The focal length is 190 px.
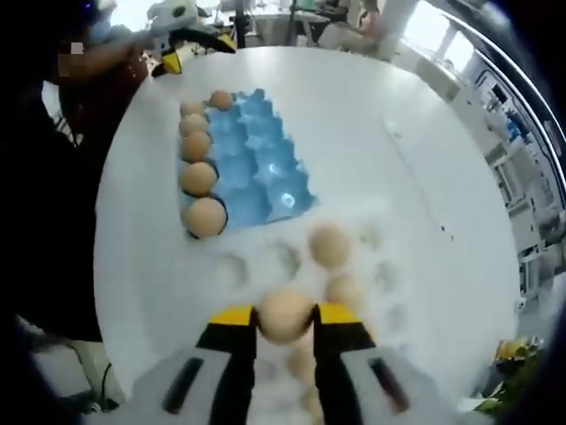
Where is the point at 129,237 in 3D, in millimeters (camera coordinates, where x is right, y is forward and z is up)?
(-168, 148, -21)

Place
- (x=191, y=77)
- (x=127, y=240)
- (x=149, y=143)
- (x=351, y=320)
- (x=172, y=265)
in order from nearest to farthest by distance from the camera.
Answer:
(x=351, y=320) → (x=172, y=265) → (x=127, y=240) → (x=149, y=143) → (x=191, y=77)

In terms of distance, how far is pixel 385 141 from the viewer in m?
0.192

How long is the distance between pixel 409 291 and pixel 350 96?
9.93 inches

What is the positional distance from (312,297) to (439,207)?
195 millimetres

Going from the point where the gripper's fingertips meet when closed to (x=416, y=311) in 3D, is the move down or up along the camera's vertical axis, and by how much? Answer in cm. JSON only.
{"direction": "down", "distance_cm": 4.1}

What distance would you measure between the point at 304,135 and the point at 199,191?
0.392 feet

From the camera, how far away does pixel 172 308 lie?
0.113 metres

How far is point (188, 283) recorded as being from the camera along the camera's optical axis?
0.388 ft

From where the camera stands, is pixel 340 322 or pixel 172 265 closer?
pixel 340 322

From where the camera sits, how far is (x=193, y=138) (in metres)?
0.133

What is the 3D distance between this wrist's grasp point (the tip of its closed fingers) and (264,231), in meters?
0.053

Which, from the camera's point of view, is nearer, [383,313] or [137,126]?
[383,313]

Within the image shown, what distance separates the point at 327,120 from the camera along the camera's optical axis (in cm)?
19.2

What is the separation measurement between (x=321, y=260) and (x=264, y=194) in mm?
63

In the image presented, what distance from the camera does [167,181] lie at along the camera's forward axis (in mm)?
165

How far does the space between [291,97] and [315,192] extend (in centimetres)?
14.6

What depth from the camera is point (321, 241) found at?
12.5 centimetres

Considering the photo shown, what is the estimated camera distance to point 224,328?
0.251 ft

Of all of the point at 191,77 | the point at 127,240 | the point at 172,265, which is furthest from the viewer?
the point at 191,77

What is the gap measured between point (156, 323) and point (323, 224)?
0.184m

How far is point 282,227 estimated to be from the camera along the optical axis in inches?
5.08

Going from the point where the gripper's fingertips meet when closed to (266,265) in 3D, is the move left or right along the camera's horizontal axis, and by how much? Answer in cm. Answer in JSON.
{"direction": "left", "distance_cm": 2.4}

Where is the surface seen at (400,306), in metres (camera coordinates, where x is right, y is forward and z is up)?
(0.107, 0.135, -0.083)

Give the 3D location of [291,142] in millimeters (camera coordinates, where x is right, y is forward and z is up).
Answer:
(5, 156, 68)

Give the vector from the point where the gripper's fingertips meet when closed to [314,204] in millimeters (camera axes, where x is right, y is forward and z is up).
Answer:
(10, 9, 65)

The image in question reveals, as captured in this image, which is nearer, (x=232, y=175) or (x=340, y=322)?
(x=340, y=322)
